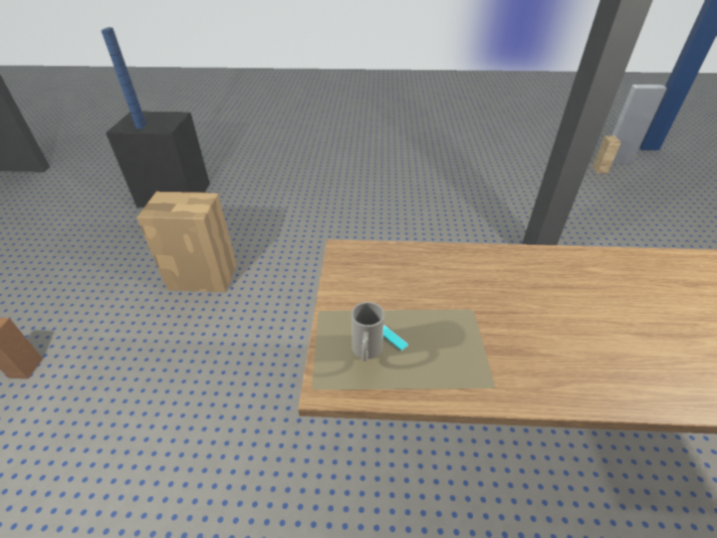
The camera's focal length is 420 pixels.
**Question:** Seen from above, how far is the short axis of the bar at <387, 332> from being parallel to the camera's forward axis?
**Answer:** 48 deg

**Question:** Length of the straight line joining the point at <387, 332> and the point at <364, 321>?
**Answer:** 6.7cm

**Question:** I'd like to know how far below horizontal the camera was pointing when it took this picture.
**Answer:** 42 deg

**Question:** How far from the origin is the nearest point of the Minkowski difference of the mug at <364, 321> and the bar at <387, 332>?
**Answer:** 1.3cm

